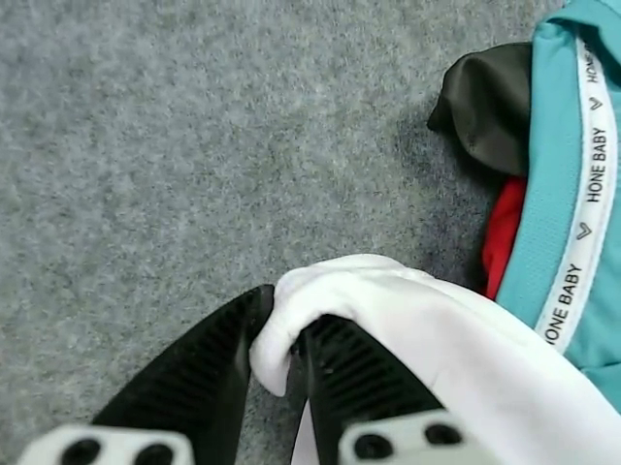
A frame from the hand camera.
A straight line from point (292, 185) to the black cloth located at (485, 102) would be 8.0 cm long.
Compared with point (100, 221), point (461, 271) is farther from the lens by 2.9 cm.
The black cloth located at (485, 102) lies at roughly 16.8 cm from the camera.
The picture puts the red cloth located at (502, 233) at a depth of 16.4 cm.
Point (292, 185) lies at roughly 17.8 cm from the camera.
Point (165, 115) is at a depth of 16.9 cm.
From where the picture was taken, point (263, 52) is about 17.7 cm away.
